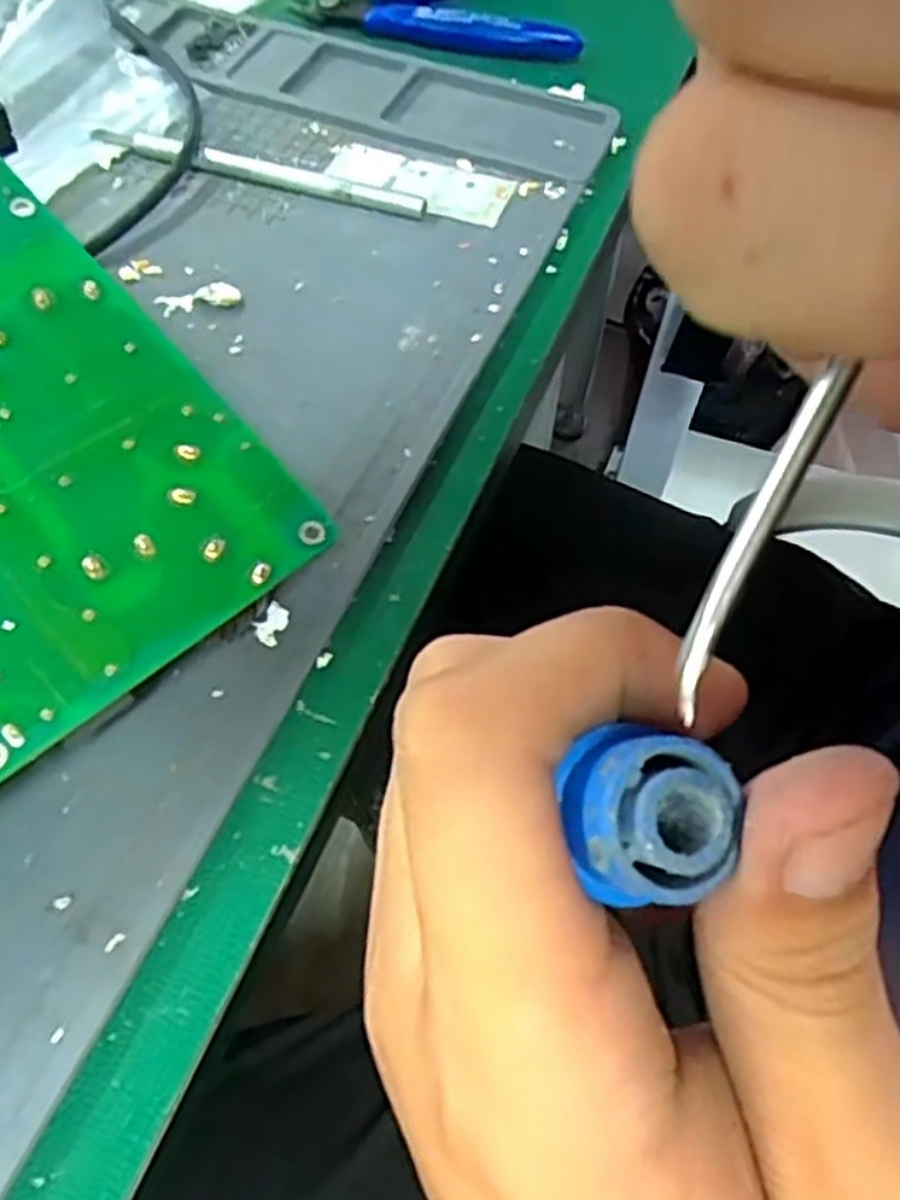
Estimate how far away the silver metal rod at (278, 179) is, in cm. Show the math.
Opposite edges: (91, 134), (425, 210)
True span ≈ 12.6 cm
Apparent span = sqrt((425 - 91)^2 + (210 - 134)^2) = 343 px
Focal length ≈ 880 px
Distance = focal length * true span / apparent span = 880 * 12.6 / 343 = 32.3 cm
